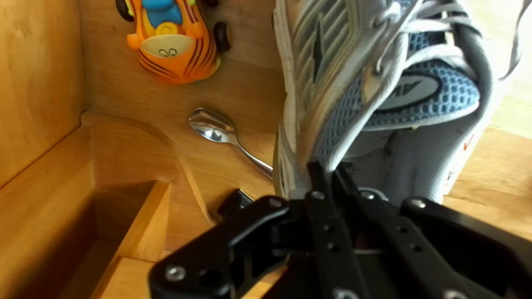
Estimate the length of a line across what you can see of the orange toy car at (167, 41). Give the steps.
Actual size ≈ 9.8 cm
Edges: (127, 41), (230, 41)
Size in pixels = 230 − 127 = 103 px
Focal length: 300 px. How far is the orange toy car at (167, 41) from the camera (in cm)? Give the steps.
Distance = focal length × actual size ÷ size in pixels = 300 × 9.8 ÷ 103 = 28.5 cm
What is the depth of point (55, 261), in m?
0.373
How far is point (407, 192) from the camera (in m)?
0.183
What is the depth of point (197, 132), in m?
0.374
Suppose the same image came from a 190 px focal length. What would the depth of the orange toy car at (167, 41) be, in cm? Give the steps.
Distance = focal length × actual size ÷ size in pixels = 190 × 9.8 ÷ 103 = 18.1 cm
